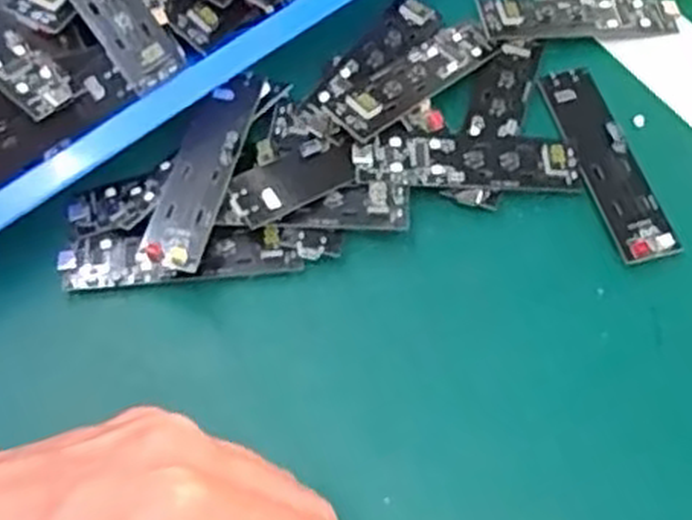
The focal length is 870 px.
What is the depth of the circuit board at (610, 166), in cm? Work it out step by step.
Edges: (558, 71), (655, 260)
Actual span: about 8.7 cm
Span in pixels = sqrt((655 - 558)^2 + (260 - 71)^2) = 212 px
Depth = focal length * actual span / span in pixels = 870 * 8.7 / 212 = 35.7 cm
